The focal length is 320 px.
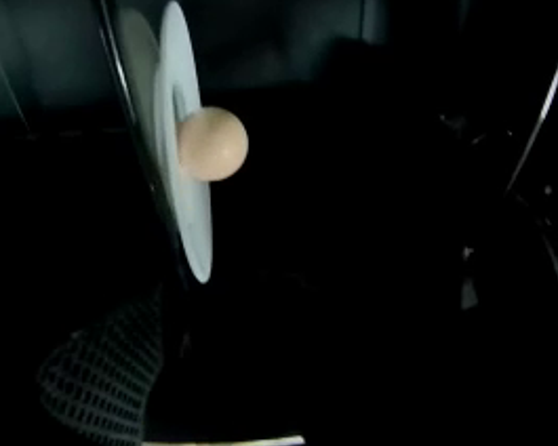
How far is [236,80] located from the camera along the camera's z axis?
1.096ft

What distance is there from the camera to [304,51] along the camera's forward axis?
31.9 cm

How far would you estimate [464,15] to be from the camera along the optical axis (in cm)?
30.7

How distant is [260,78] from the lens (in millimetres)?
337

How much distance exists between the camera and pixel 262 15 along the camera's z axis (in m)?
0.276

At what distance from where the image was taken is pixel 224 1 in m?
0.256

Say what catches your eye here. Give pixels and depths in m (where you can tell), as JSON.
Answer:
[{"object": "plate", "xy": [182, 181]}, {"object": "food", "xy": [213, 137], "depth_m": 0.124}]

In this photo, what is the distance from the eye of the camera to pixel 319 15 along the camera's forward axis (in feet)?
0.945

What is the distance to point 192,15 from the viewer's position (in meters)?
0.262
